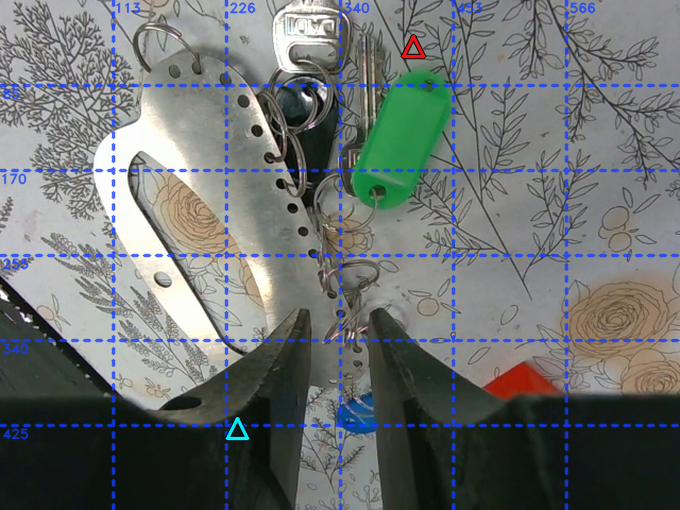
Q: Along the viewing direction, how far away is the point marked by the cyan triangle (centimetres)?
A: 5.2 centimeters
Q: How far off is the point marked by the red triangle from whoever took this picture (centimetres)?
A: 14.5 centimeters
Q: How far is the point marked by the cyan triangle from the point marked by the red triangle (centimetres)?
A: 13.1 centimeters
